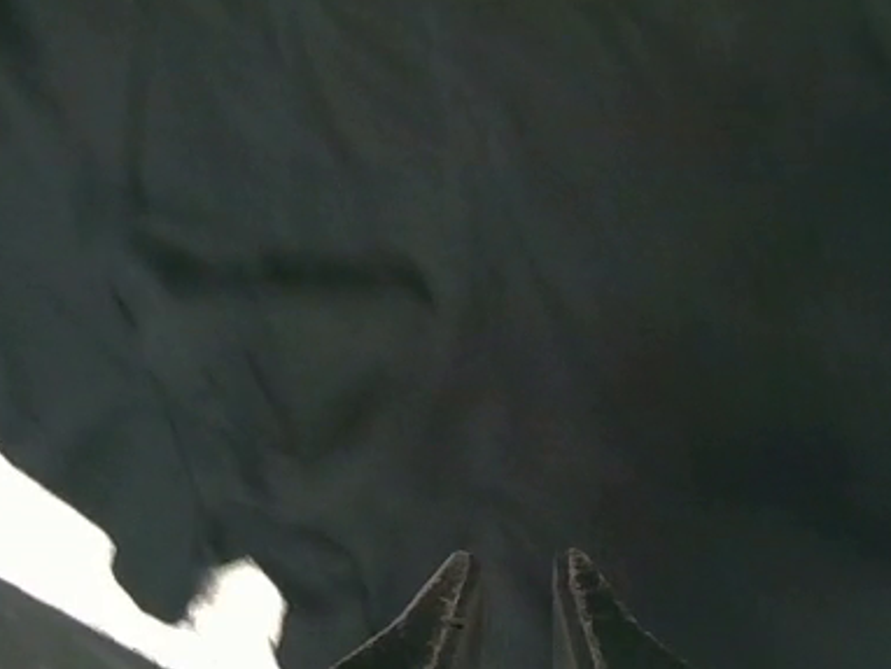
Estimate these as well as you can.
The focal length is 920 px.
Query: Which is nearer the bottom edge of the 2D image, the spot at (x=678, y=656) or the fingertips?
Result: The spot at (x=678, y=656) is closer to the bottom edge than the fingertips.
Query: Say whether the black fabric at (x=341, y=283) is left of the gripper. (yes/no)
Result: Yes.
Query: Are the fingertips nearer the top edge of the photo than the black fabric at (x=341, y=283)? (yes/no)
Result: No.
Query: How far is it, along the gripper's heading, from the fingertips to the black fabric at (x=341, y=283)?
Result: Close to 9.8 cm.
